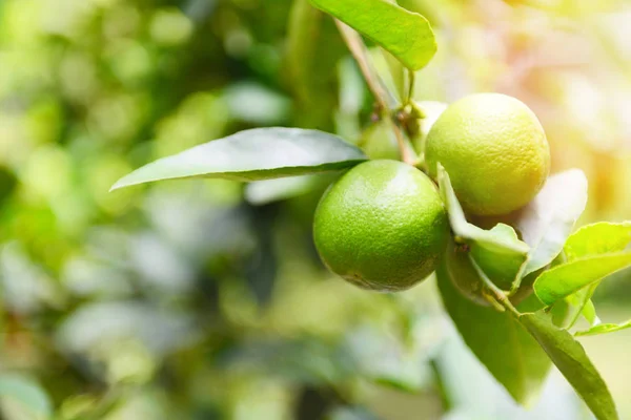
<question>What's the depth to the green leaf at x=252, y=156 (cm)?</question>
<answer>~35.3 centimeters</answer>
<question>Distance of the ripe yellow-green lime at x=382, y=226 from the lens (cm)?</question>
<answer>~35.5 centimeters</answer>
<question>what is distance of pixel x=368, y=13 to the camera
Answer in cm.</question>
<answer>~34.6 centimeters</answer>
